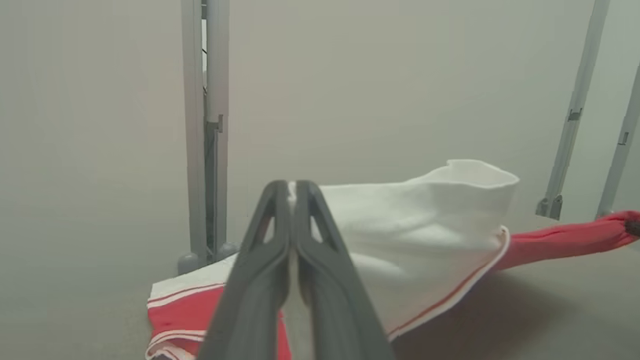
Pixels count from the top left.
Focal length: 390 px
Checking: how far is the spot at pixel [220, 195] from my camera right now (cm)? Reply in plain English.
It's roughly 69.9 cm from the lens.
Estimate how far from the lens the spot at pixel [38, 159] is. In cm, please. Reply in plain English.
Close to 53.2 cm.
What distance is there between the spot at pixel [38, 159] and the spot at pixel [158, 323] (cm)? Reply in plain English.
Best guess: 36.4 cm.
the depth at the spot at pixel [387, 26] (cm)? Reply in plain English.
Around 74.8 cm.
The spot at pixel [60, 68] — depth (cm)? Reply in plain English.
Depth: 51.2 cm.
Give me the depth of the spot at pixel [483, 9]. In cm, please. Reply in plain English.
It's roughly 83.8 cm from the lens.
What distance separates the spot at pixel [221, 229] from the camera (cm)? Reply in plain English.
About 72.1 cm from the camera.
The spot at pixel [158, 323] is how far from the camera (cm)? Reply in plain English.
Close to 34.1 cm.
